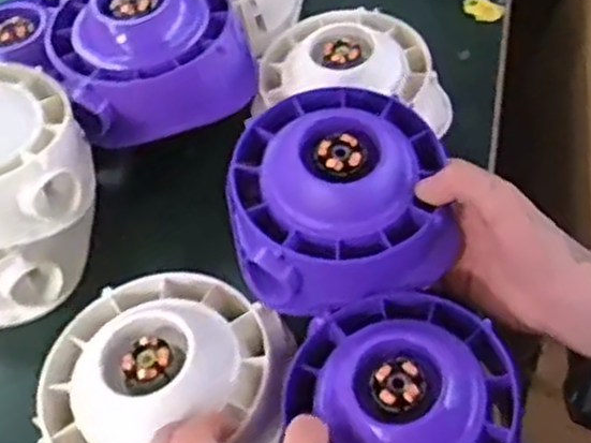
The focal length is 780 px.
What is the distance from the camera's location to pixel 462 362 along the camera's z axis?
434 millimetres

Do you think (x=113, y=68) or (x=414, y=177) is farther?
(x=113, y=68)

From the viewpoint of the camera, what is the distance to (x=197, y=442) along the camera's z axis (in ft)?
1.322

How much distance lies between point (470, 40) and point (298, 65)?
0.170 metres

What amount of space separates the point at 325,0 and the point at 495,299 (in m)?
0.360

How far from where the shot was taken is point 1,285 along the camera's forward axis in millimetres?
543

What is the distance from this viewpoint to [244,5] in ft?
2.141

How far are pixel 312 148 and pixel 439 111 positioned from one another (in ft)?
0.631

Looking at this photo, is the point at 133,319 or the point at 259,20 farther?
the point at 259,20

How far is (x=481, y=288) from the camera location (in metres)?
0.492

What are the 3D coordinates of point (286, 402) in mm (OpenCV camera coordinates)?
(-3, 101, 447)

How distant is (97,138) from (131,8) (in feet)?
0.307

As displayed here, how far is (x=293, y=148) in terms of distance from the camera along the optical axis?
1.501ft

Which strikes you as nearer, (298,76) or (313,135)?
(313,135)

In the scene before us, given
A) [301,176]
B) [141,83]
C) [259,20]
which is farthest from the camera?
[259,20]

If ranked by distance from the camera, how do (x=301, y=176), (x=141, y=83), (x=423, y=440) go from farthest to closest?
1. (x=141, y=83)
2. (x=301, y=176)
3. (x=423, y=440)

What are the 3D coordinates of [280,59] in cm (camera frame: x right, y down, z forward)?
(-1.0, -12.5, 60.7)

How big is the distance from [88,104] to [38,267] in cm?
11.3

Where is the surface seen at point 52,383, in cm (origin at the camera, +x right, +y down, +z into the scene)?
(-13.6, 9.2, 47.8)

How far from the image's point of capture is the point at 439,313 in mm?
463

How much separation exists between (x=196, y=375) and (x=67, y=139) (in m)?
0.183

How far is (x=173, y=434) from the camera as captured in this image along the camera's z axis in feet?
1.349

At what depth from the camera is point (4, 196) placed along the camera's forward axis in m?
0.508
